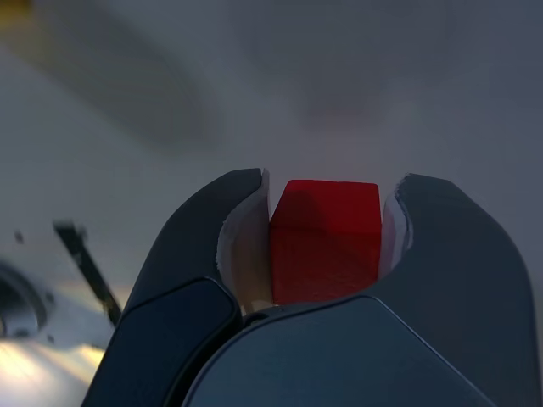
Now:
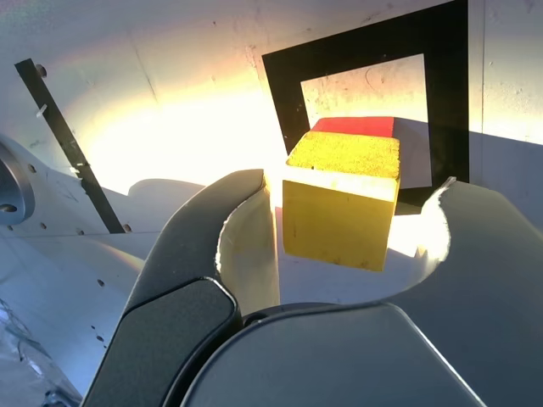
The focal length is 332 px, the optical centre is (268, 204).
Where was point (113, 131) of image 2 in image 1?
hidden
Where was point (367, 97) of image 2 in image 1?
hidden
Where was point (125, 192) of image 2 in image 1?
hidden
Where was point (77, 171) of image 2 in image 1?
[104, 308]
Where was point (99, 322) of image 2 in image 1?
out of view
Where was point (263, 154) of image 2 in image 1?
hidden
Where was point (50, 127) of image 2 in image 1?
[81, 274]
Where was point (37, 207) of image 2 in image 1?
[48, 325]
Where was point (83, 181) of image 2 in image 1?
[109, 315]
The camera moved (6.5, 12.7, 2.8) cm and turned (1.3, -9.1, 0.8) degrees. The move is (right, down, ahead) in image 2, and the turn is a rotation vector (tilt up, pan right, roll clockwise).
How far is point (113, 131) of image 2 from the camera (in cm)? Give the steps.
Same point in image 1: hidden, so can't triangulate
Estimated depth: about 24.0 cm
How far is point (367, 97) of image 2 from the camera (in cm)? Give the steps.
Same point in image 1: hidden, so can't triangulate
Estimated depth: about 17.0 cm
